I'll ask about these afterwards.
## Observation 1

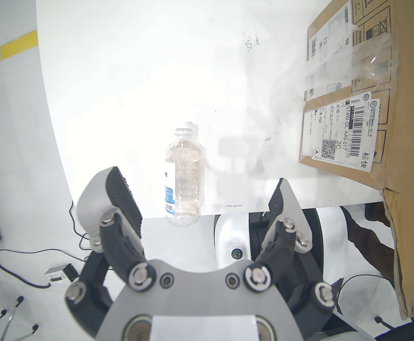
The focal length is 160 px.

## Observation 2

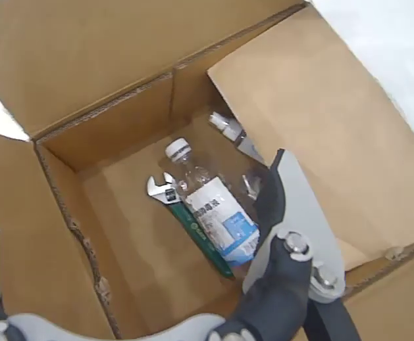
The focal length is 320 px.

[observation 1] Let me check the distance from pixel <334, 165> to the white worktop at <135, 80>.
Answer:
35.2 cm
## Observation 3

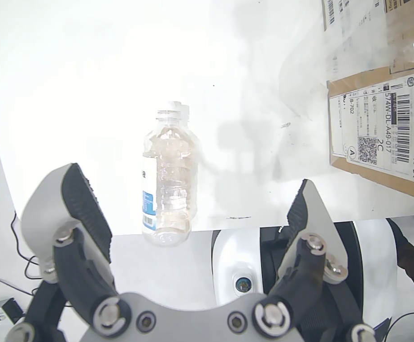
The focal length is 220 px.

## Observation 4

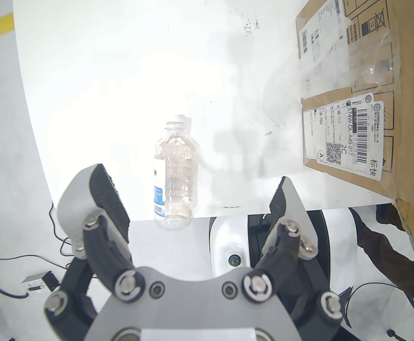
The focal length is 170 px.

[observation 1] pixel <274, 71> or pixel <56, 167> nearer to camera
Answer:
Pixel <274, 71>
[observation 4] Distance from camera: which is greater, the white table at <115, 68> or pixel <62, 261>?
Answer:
Pixel <62, 261>
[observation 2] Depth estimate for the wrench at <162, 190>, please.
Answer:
41.1 cm
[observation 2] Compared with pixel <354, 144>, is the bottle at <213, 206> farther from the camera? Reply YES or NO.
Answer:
YES
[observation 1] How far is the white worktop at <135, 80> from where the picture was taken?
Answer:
28.2 cm
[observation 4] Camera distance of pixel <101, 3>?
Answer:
25.1 cm
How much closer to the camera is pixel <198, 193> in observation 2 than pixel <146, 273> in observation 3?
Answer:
66.9 cm
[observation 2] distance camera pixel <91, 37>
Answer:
23.2 cm
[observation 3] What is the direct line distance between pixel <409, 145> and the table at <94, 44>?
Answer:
36.6 cm
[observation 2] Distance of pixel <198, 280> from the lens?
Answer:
40.3 cm
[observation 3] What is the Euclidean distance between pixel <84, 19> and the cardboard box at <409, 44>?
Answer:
35.5 cm
